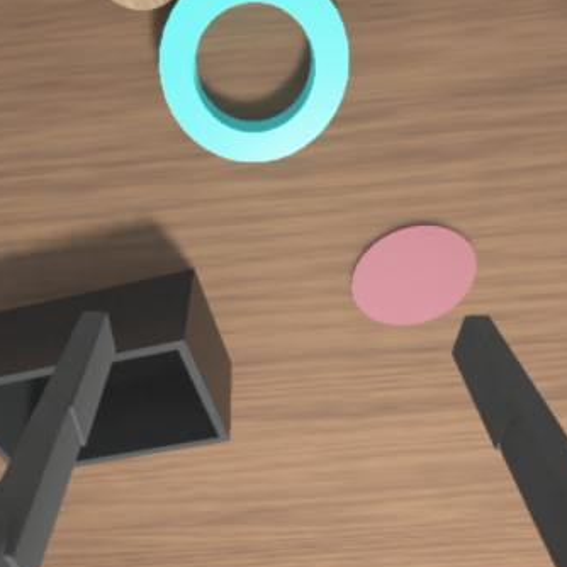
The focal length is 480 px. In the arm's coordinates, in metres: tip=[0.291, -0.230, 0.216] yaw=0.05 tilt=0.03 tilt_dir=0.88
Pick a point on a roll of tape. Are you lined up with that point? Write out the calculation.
Roll of tape: pixel (318, 84)
Going straight down, the gripper lands at: (259, 99)
Offset right in the image ≈ 0.035 m
Offset up in the image ≈ 0.015 m
Image right, in the arm's axes = (cos(yaw), sin(yaw)) = (cos(0.05), sin(0.05)) = (0.999, 0.050)
Image up, in the arm's axes = (-sin(yaw), cos(yaw)) = (-0.050, 0.999)
Move = offset right * image right + offset up * image up = 0.035 * (0.999, 0.050) + 0.015 * (-0.050, 0.999) = (0.034, 0.017) m
Goal = tip + move = (0.291, -0.230) + (0.034, 0.017) = (0.325, -0.213) m
Distance to move = sqrt(0.034^2 + 0.017^2) = 0.038 m
Lined up (within 0.02 m)? 0.038 >= 0.02, so no
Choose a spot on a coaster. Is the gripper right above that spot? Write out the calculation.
Coaster: pixel (413, 274)
Going straight down, the gripper lands at: (259, 99)
Offset right in the image ≈ 0.133 m
Offset up in the image ≈ -0.144 m
Image right, in the arm's axes = (cos(yaw), sin(yaw)) = (cos(0.05), sin(0.05)) = (0.999, 0.050)
Image up, in the arm's axes = (-sin(yaw), cos(yaw)) = (-0.050, 0.999)
Move = offset right * image right + offset up * image up = 0.133 * (0.999, 0.050) + (-0.144) * (-0.050, 0.999) = (0.140, -0.137) m
Goal = tip + move = (0.291, -0.230) + (0.140, -0.137) = (0.431, -0.367) m
Distance to move = sqrt(0.140^2 + (-0.137)^2) = 0.196 m
Lined up (within 0.02 m)? 0.196 >= 0.02, so no
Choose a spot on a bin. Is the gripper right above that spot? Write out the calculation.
Bin: pixel (134, 389)
Going straight down, the gripper lands at: (259, 99)
Offset right in the image ≈ -0.119 m
Offset up in the image ≈ -0.271 m
Image right, in the arm's axes = (cos(yaw), sin(yaw)) = (cos(0.05), sin(0.05)) = (0.999, 0.050)
Image up, in the arm's axes = (-sin(yaw), cos(yaw)) = (-0.050, 0.999)
Move = offset right * image right + offset up * image up = -0.119 * (0.999, 0.050) + (-0.271) * (-0.050, 0.999) = (-0.105, -0.277) m
Goal = tip + move = (0.291, -0.230) + (-0.105, -0.277) = (0.186, -0.507) m
Distance to move = sqrt((-0.105)^2 + (-0.277)^2) = 0.296 m
Lined up (within 0.02 m)? 0.296 >= 0.02, so no
